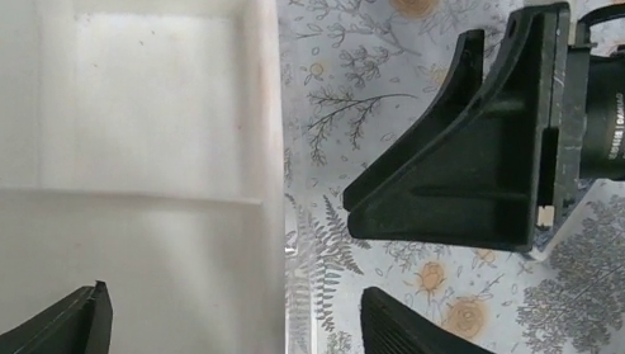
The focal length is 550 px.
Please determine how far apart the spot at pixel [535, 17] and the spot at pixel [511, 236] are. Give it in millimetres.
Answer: I'd say 91 millimetres.
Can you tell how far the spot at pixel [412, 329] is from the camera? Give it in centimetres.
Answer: Roughly 10.9 centimetres.
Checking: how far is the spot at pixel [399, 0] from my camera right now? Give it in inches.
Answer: About 16.8 inches from the camera.
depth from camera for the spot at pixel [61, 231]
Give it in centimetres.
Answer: That's 14.6 centimetres.
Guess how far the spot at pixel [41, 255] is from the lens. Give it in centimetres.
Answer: It's 14.3 centimetres away.
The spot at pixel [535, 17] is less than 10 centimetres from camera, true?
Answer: No.
